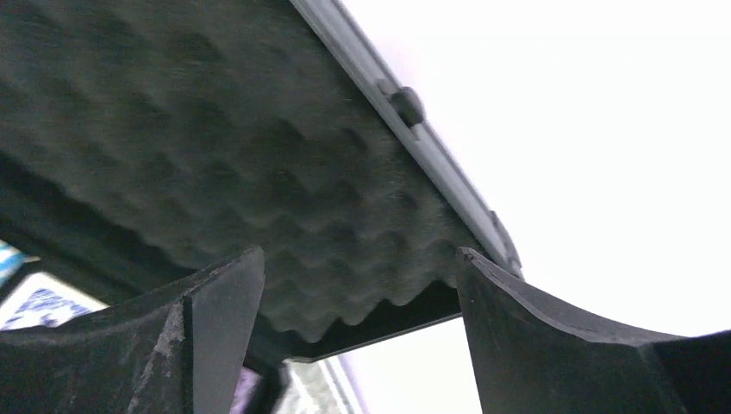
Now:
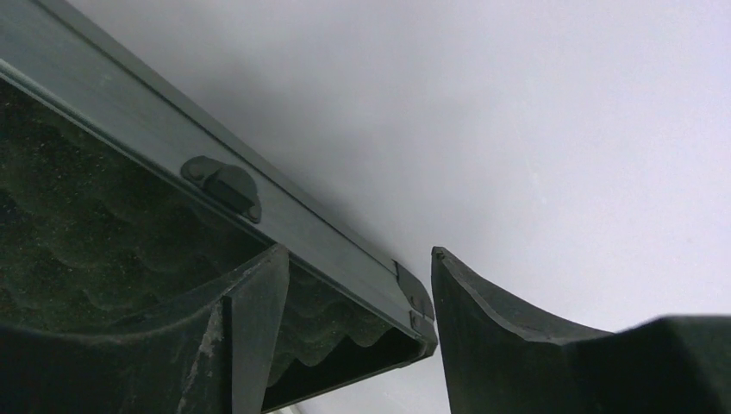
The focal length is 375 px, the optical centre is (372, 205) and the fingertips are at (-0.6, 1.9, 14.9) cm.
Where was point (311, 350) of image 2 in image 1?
[403, 290]
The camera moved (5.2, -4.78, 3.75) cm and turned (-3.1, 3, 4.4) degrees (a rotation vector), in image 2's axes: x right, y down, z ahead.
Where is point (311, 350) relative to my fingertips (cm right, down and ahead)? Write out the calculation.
Match in image 1: (403, 290)
Lens distortion: small
Corrected for the turn = (403, 290) rotated by (3.1, -3, -4.4) degrees = (389, 267)
Disparity in y = 267 − 350 = -83 px
Pixels from centre = 267 − 205 = 62 px
Depth = (focal length × move down − pixels from centre × move ahead) / disparity = (375 × (-4.78) − 62 × 3.75) / (-83) = (-1792.5 − 232.5) / (-83) = -2025 / (-83) = 24.4 cm
Right of the camera = (x − centre x) × depth / focal length = (311 − 372) × 24.4 / 375 = -4.0 cm
Down from the camera = (y − centre y) × depth / focal length = (350 − 205) × 24.4 / 375 = 9.4 cm
Offset = (right, down, depth) − fingertips = (-4.0, 9.4, 24.4) − (-0.6, 1.9, 14.9) = (-3.4, 7.5, 9.5) cm
Would the fingertips close on that exact spot? no
